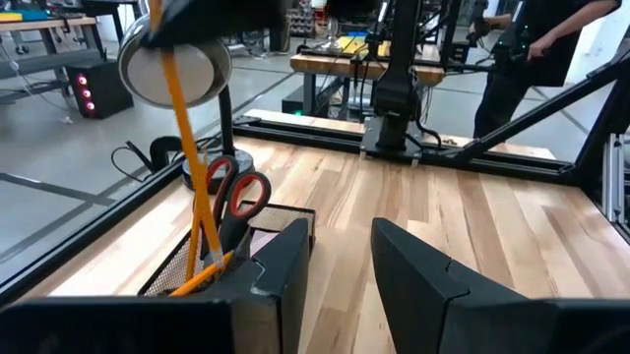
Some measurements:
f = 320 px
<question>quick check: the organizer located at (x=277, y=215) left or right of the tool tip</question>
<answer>left</answer>
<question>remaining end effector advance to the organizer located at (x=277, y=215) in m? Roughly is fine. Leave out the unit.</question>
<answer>0.30</answer>
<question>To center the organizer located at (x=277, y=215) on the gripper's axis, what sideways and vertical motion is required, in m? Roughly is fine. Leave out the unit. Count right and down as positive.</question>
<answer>-0.07, 0.14</answer>
